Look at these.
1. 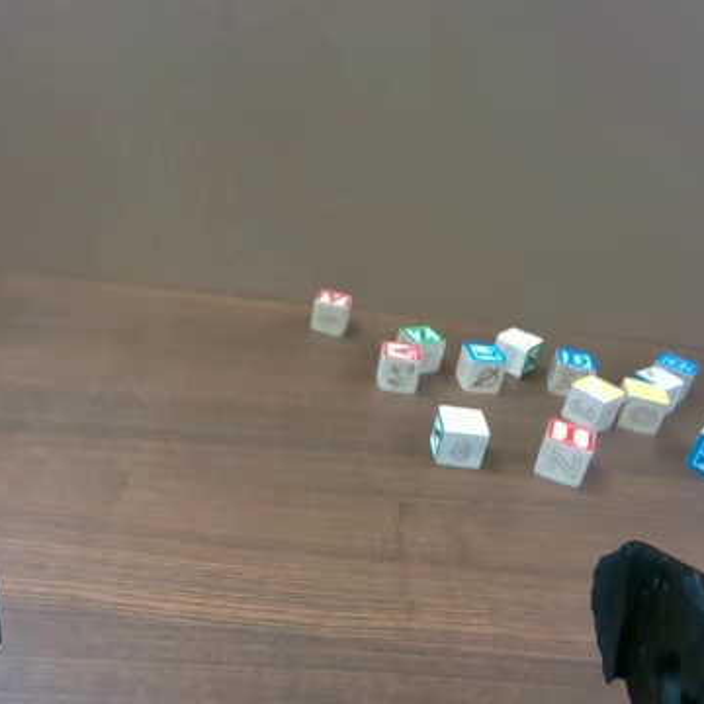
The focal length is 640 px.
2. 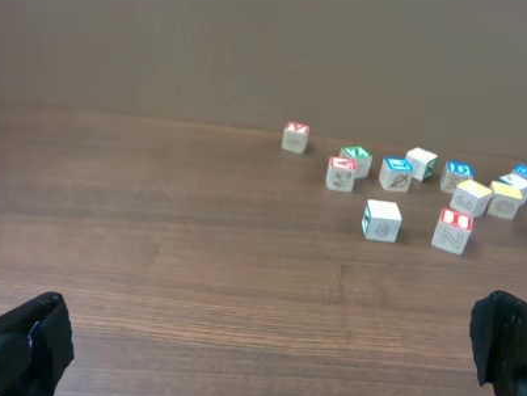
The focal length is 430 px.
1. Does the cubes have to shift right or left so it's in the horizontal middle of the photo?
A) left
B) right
A)
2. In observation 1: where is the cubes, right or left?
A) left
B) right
B)
